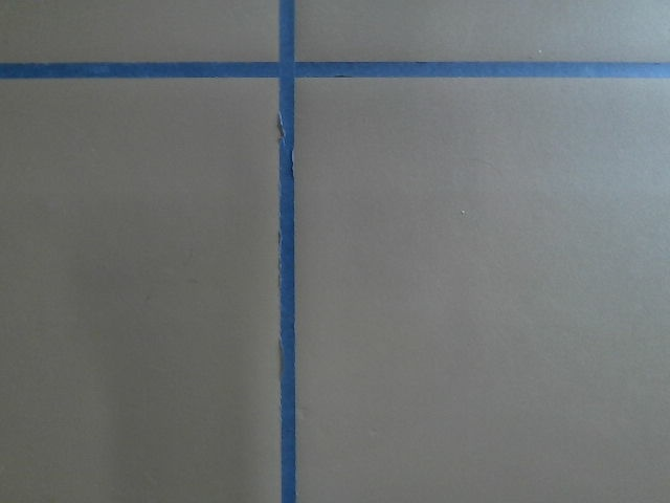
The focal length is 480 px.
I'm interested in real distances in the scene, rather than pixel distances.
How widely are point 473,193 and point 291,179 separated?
0.399 ft

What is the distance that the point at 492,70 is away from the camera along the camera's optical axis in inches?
12.59

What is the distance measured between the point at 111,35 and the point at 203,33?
0.059m

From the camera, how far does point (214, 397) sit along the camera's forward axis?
1.060 ft

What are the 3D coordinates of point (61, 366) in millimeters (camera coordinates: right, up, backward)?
(-181, -77, -319)

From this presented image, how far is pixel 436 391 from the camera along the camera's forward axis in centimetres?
32.8

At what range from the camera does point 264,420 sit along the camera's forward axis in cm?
32.5

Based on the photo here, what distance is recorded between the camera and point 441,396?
1.076 ft

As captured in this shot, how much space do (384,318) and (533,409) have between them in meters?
0.120

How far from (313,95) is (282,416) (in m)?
0.214

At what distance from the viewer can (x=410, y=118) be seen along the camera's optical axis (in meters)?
0.320

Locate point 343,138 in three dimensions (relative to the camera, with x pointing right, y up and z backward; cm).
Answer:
(0.5, 7.3, -31.9)

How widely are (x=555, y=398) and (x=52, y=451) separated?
1.116 ft

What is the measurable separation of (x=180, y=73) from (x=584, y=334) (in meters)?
0.321

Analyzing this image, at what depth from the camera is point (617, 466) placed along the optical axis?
334 mm

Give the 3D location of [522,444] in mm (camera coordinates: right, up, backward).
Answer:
(128, -133, -331)

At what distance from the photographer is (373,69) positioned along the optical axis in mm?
317

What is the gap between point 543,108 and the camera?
322mm
